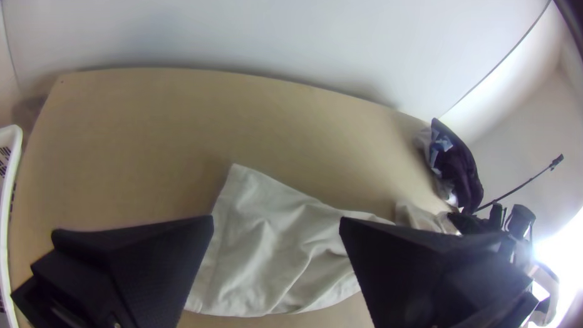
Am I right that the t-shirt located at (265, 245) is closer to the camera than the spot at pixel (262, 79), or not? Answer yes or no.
Yes.

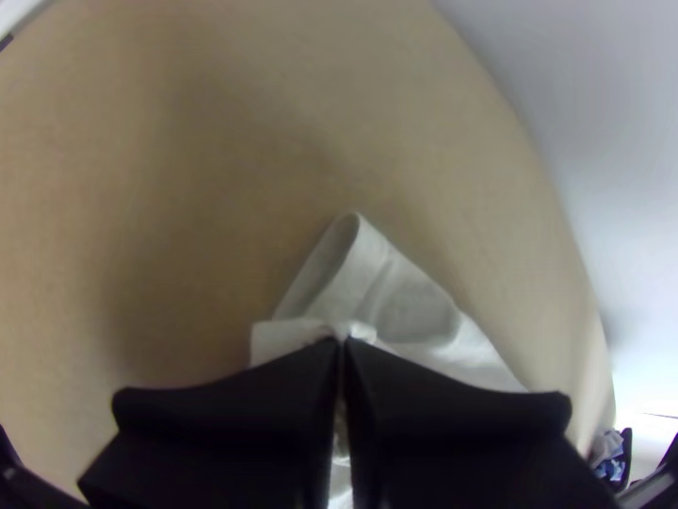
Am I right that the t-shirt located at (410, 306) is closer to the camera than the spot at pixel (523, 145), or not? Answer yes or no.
Yes.

